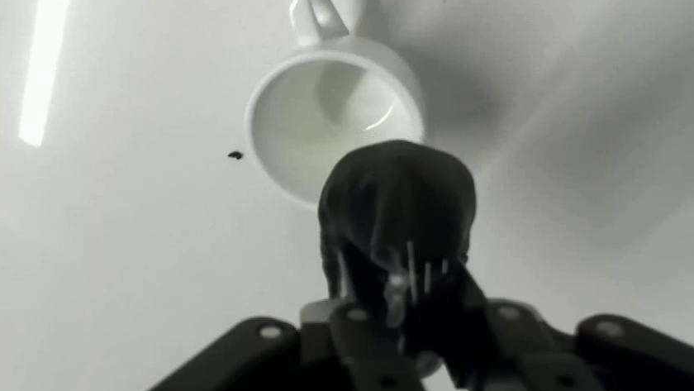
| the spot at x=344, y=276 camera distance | 15 centimetres |
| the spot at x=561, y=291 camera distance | 28 centimetres |
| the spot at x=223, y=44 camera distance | 24 centimetres |
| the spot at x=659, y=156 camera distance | 23 centimetres |
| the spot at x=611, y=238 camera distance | 26 centimetres |
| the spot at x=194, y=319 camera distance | 35 centimetres |
